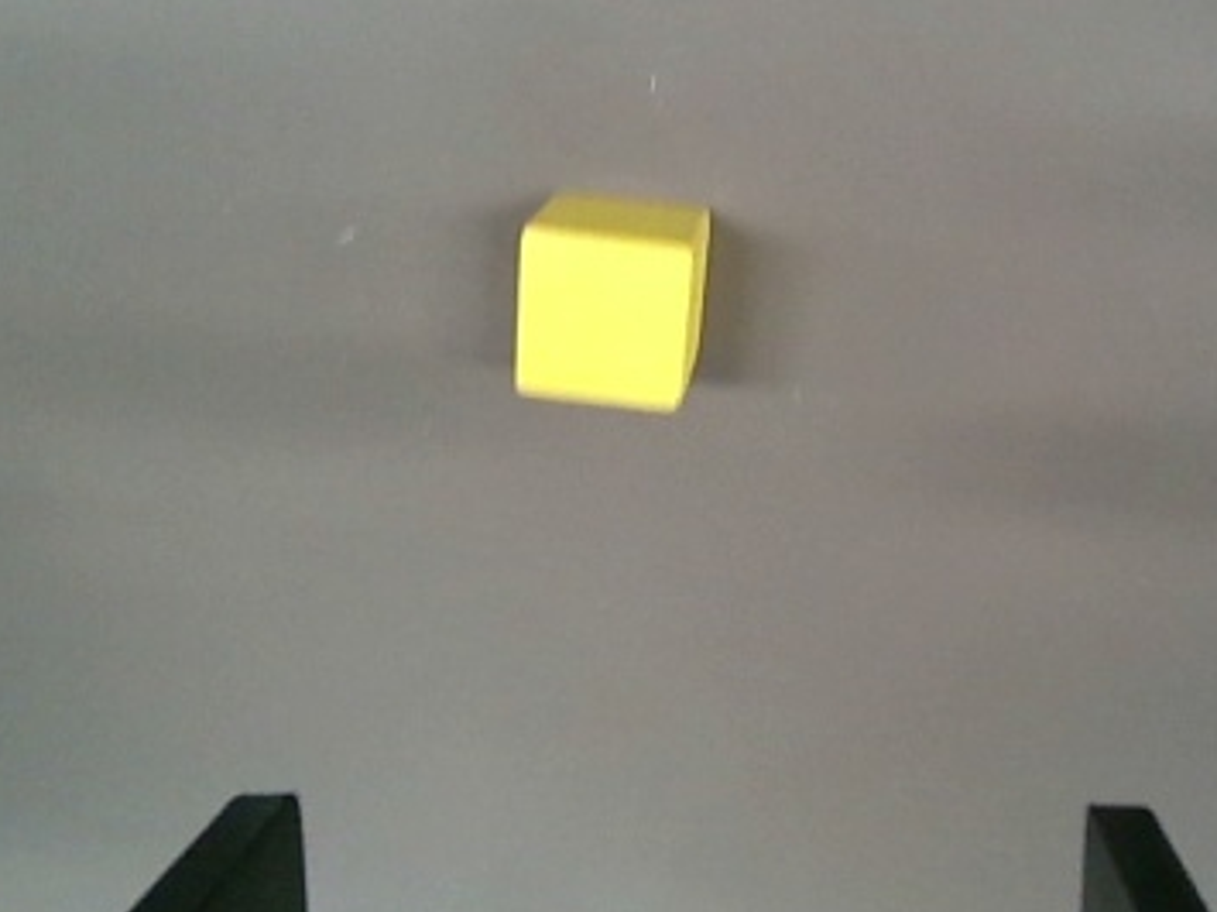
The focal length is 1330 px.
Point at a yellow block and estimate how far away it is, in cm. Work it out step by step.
Pixel: (611, 300)
Edges: (520, 292), (704, 311)
Size in pixels = sqrt((704 - 520)^2 + (311 - 292)^2) = 185 px
Real size ≈ 5.3 cm
Distance = focal length * real size / size in pixels = 1330 * 5.3 / 185 = 38.1 cm
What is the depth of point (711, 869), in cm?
50.7
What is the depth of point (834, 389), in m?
0.44
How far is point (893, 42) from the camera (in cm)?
39.7
